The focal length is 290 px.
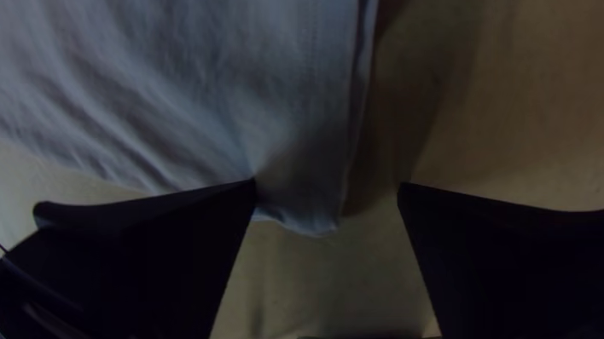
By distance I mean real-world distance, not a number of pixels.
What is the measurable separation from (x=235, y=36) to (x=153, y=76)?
1.43 inches

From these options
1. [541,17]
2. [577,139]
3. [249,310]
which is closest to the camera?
[541,17]

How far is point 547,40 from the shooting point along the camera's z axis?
0.078 metres

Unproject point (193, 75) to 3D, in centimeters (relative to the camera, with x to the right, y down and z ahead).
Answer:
(-3.9, -3.2, 9.5)

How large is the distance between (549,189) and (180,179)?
0.179 metres

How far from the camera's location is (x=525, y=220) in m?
0.053

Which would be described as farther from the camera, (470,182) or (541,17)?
(470,182)

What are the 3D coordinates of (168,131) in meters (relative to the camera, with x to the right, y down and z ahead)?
(-0.053, -0.013, 0.108)

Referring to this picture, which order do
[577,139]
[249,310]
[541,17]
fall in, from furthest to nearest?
[249,310] > [577,139] > [541,17]

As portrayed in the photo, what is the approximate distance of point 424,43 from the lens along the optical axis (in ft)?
0.282

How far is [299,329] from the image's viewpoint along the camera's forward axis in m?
0.178

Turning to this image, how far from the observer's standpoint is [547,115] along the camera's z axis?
9.4 cm

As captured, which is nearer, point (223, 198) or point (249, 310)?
point (223, 198)

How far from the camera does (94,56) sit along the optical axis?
9.5 cm

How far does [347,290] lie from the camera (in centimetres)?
15.2

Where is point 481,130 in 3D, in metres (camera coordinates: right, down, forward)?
(0.071, -0.013, 0.100)

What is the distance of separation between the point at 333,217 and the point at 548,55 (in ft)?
0.374

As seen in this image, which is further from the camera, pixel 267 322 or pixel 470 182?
pixel 267 322

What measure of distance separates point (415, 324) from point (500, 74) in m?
0.168

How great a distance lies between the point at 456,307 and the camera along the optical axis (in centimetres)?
7.8

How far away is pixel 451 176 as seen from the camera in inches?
4.39

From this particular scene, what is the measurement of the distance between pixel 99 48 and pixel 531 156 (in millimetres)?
195

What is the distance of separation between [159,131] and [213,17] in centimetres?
5.0
